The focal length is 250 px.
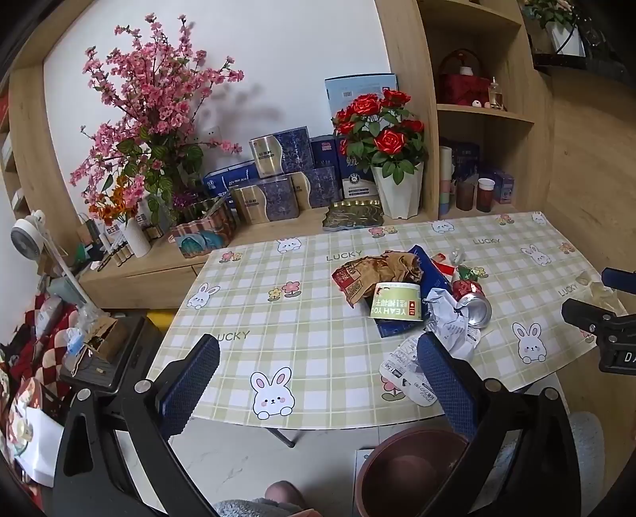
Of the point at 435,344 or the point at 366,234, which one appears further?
the point at 366,234

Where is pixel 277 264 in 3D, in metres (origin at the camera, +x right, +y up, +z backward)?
(-0.106, 0.000, -0.658)

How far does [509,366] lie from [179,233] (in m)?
1.013

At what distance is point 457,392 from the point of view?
6.8 cm

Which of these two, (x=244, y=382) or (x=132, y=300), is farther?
(x=132, y=300)

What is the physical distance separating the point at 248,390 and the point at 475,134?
1.232 m

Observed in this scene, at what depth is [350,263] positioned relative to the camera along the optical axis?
434 millimetres

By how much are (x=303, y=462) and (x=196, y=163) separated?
128.7cm

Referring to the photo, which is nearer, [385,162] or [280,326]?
[280,326]

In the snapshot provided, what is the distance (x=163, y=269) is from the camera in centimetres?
88.4

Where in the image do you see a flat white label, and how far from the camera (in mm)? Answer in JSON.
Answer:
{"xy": [405, 368], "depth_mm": 343}

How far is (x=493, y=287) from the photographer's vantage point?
0.437 m

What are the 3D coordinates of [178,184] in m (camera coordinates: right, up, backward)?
(-0.625, 0.360, -0.940)

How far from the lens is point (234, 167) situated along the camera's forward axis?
0.964 m

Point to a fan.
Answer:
(27, 238)

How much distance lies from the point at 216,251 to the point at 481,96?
3.701 feet

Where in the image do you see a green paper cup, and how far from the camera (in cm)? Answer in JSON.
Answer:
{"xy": [396, 306], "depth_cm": 32.8}

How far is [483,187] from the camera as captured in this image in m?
0.690

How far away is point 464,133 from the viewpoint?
0.818 m

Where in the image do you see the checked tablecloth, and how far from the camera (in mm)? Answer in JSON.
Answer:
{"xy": [278, 318], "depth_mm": 497}

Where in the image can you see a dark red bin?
(408, 473)

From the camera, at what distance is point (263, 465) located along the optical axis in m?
0.608
